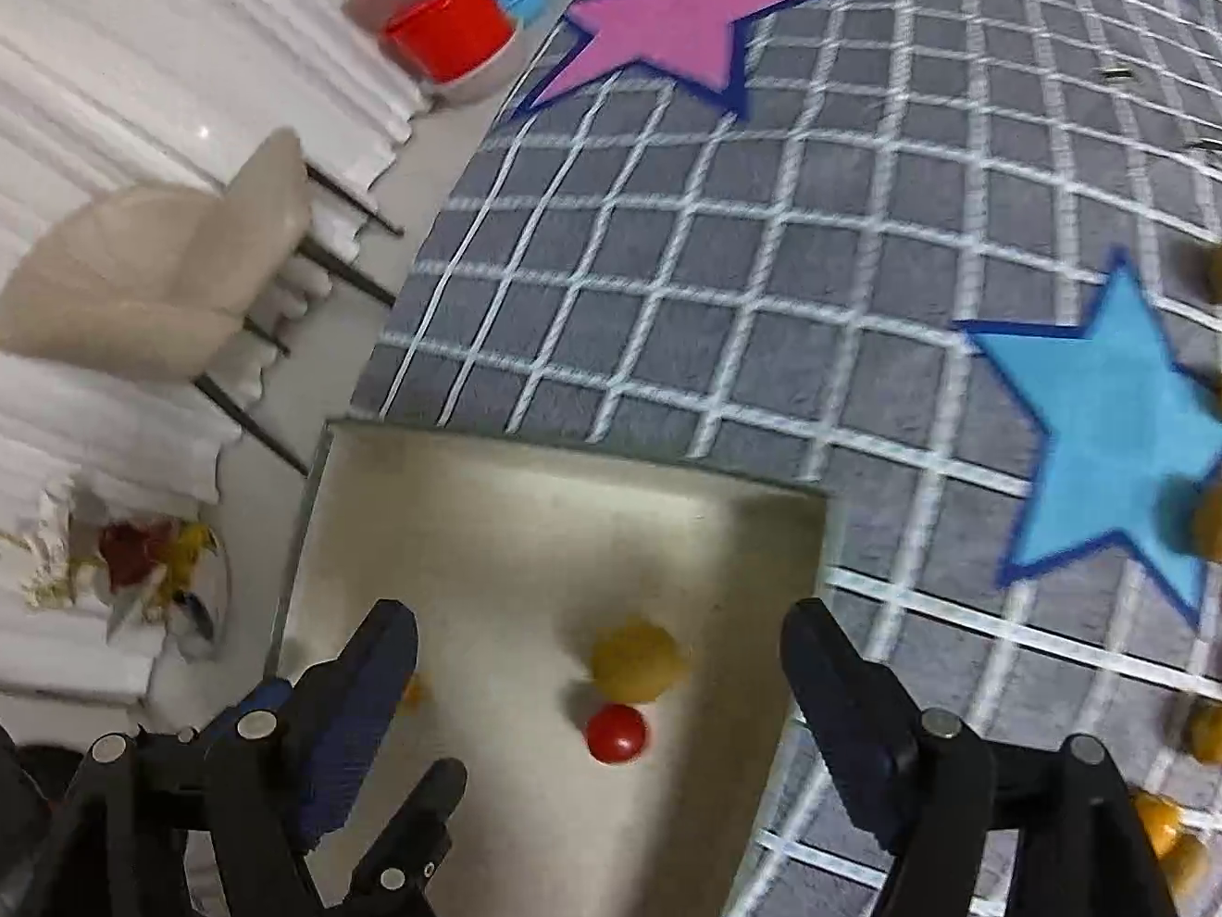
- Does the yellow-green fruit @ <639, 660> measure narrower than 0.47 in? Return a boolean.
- false
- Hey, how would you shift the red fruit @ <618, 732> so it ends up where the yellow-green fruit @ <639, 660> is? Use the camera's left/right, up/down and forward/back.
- right 0.2 in; up 0.9 in; back 0.0 in
